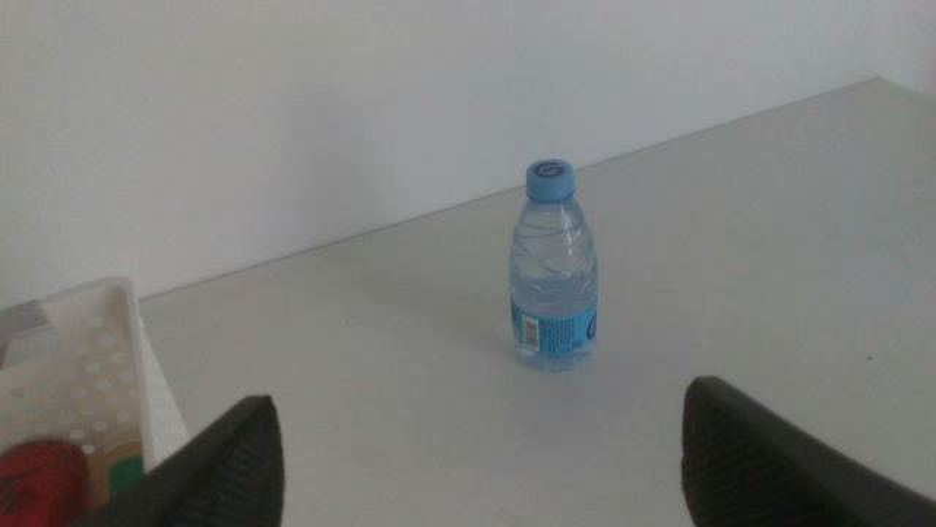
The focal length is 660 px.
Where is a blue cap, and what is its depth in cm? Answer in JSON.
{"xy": [550, 173], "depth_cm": 42.8}
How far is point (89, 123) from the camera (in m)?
0.532
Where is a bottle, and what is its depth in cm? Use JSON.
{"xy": [553, 261], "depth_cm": 44.5}
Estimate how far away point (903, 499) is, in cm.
7.6
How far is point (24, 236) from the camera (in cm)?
56.2
